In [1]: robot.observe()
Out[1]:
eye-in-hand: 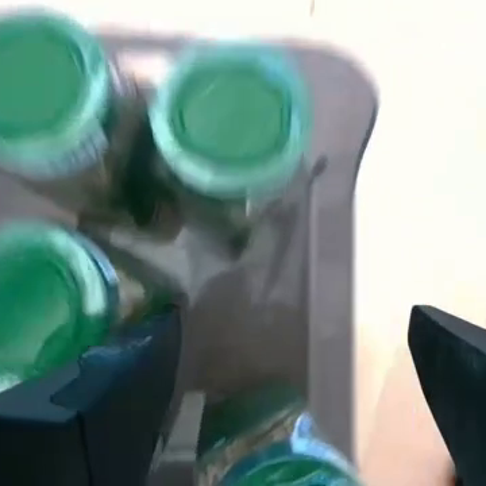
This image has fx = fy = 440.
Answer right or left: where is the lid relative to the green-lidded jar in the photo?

right

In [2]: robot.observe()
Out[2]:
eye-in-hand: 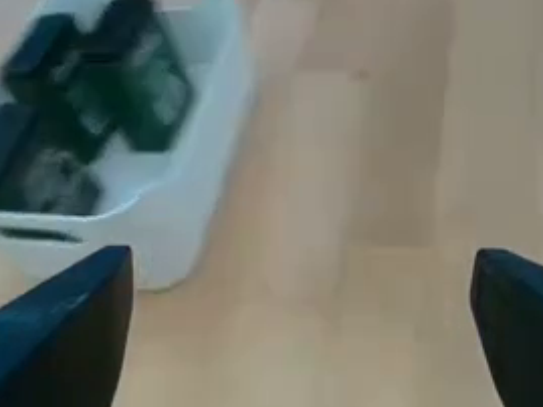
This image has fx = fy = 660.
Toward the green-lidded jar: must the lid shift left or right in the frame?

right

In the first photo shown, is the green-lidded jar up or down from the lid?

down

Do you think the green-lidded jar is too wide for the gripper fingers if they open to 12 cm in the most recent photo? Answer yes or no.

no

